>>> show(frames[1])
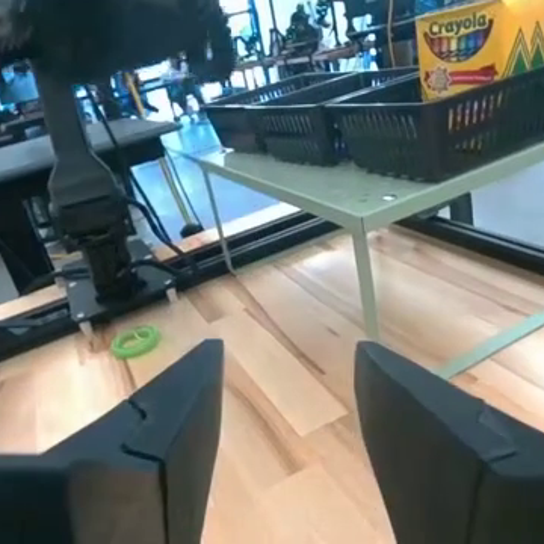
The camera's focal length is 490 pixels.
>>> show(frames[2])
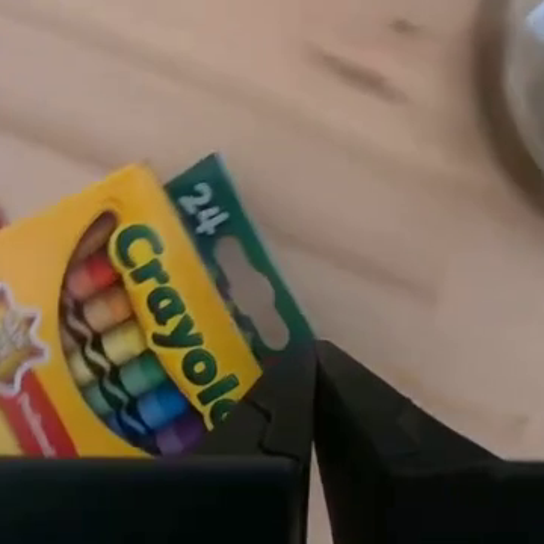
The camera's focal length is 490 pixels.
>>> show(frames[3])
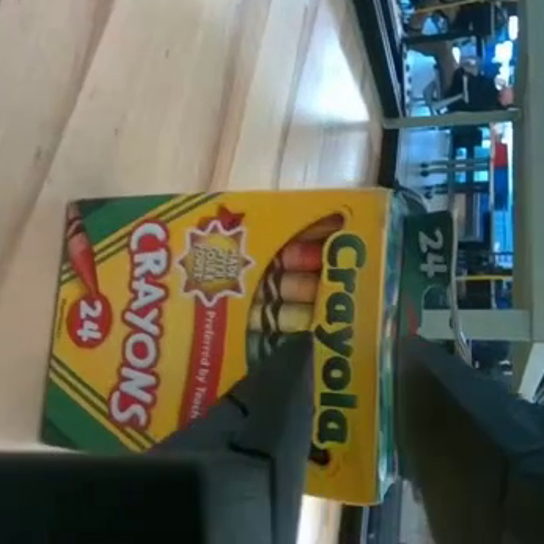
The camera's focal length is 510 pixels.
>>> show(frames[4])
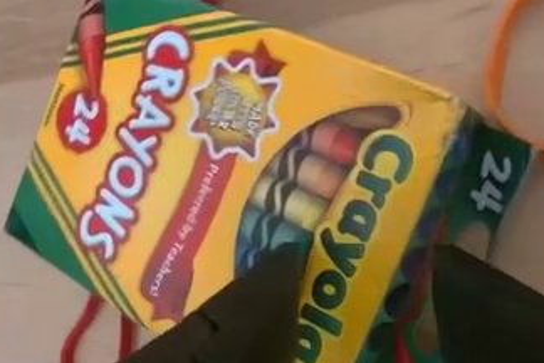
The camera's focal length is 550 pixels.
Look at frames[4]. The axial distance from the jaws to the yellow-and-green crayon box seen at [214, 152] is 0.013 m.
